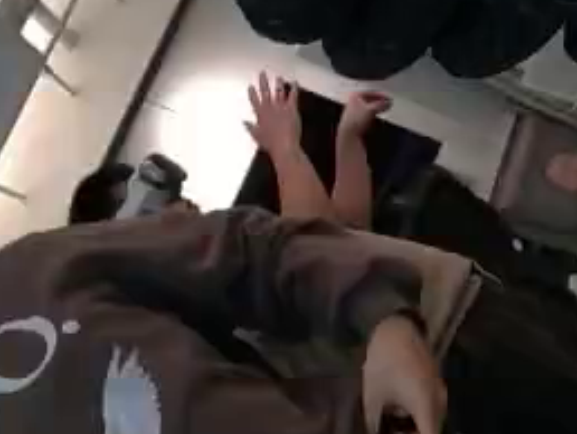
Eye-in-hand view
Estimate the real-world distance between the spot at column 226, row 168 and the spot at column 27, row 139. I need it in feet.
about 3.3ft
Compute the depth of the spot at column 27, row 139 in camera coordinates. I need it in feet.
about 15.2ft
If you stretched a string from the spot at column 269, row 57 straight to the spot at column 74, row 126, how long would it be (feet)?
about 3.4ft
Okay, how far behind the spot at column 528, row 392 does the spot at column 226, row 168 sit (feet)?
about 9.4ft
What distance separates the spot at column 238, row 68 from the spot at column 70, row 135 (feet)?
about 3.0ft
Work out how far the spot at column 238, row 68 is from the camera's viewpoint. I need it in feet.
about 15.1ft
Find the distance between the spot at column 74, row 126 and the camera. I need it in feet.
about 15.2ft
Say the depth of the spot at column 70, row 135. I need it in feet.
about 15.2ft
